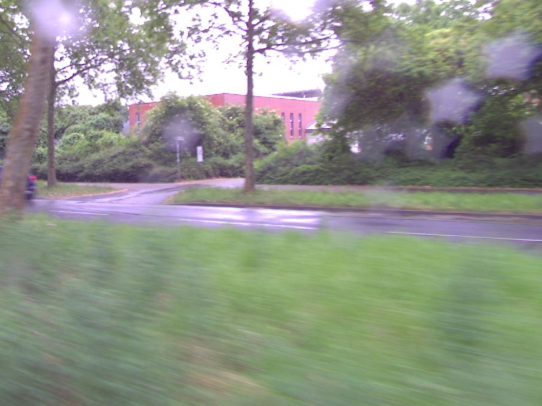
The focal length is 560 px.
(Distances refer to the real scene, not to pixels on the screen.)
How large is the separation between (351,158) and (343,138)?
360 centimetres

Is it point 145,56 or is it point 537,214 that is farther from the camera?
point 145,56

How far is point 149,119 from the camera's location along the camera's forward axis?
130ft

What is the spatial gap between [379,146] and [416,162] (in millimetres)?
4454

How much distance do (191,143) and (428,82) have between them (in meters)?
15.1

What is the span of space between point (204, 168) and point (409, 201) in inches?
707

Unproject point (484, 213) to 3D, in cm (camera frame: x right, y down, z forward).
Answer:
(538, 22, 1586)

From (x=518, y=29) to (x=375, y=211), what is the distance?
21.7ft

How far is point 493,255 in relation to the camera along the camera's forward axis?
19.1ft

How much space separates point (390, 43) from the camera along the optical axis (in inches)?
796

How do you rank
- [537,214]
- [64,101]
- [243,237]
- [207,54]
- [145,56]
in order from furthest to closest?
[64,101] → [145,56] → [207,54] → [537,214] → [243,237]

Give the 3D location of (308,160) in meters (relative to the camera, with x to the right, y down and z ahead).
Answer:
(1.76, -2.05, 28.05)

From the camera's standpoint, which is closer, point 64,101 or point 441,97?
point 441,97

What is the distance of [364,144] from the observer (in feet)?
109

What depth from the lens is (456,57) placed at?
24.7 meters

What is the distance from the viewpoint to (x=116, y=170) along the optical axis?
33.3 metres

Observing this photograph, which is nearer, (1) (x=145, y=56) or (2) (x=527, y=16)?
(2) (x=527, y=16)

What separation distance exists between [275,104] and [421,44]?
1203 inches

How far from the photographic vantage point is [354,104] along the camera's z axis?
25270mm

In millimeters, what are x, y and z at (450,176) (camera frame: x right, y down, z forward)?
(6837, -1058, 23602)

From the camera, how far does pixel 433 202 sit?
16.9 m

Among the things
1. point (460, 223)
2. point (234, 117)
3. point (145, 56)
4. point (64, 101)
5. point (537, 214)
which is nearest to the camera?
point (460, 223)

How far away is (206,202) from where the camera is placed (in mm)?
20371
